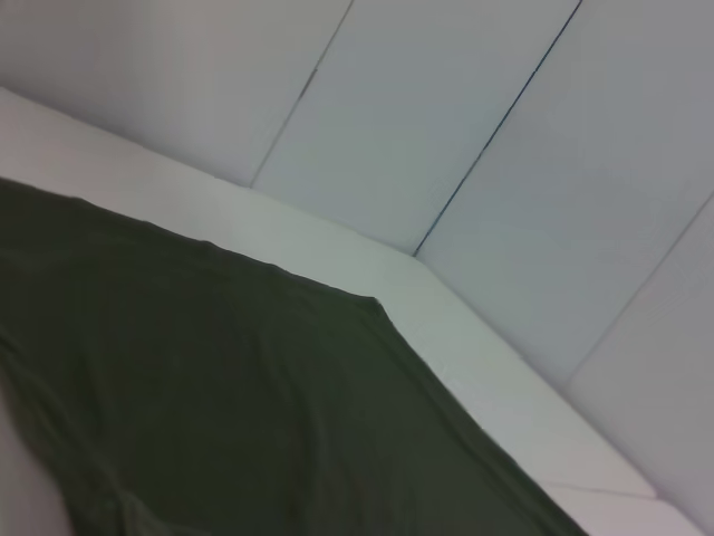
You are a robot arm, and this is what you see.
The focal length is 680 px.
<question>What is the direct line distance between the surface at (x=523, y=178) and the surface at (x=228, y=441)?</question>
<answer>~85.4 cm</answer>
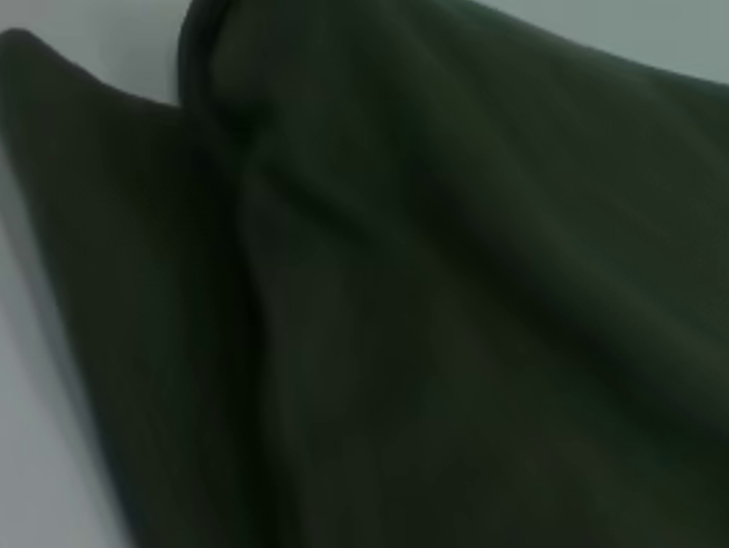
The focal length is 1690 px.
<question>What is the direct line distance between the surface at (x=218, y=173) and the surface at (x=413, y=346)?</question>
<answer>~4.8 cm</answer>
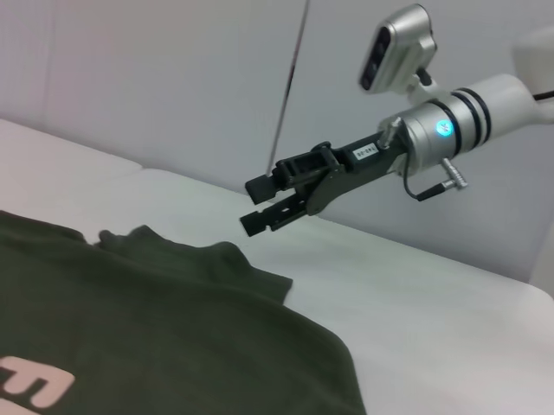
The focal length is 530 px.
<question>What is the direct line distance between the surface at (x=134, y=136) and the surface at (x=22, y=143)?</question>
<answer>~16.0 cm</answer>
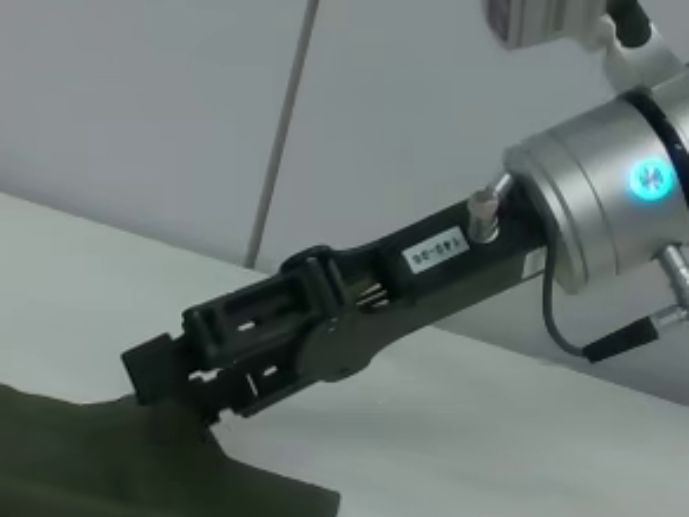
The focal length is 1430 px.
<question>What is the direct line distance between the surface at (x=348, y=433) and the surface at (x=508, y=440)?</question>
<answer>~8.1 cm</answer>
